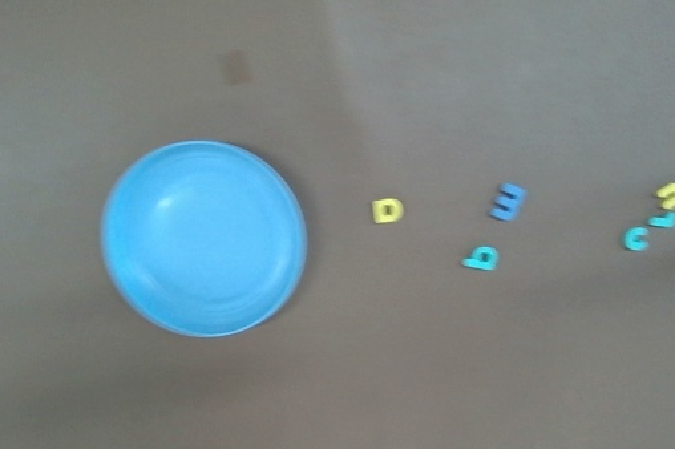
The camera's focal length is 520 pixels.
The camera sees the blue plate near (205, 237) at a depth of 53.3 cm.
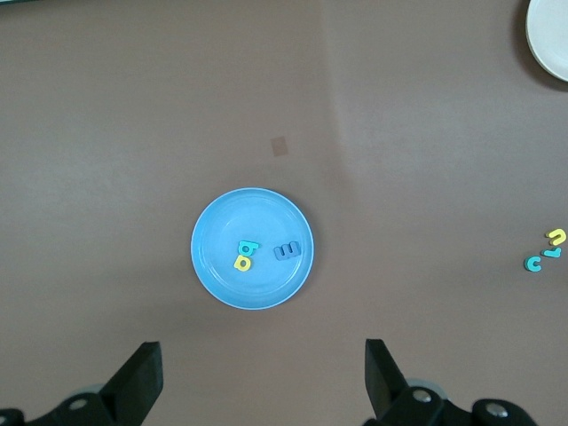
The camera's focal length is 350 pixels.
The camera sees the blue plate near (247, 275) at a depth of 57.3 cm.
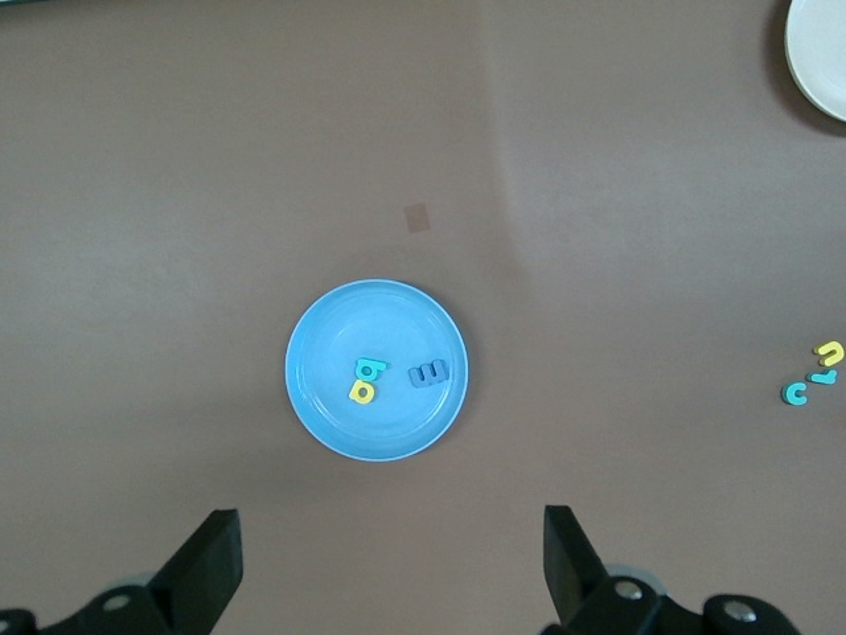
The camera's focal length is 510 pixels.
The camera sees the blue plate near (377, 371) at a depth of 56.3 cm.
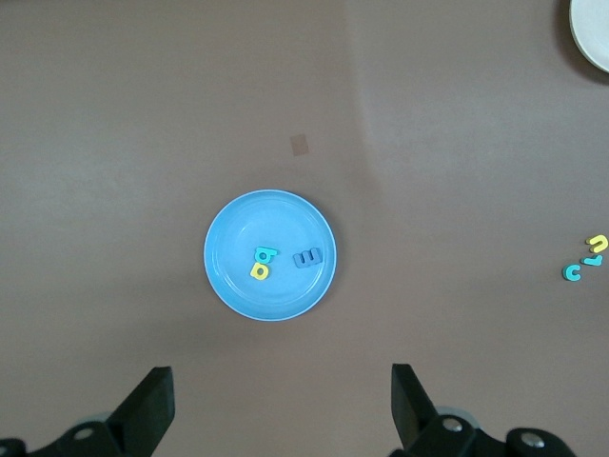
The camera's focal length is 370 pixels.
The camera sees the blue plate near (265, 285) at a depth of 57.1 cm.
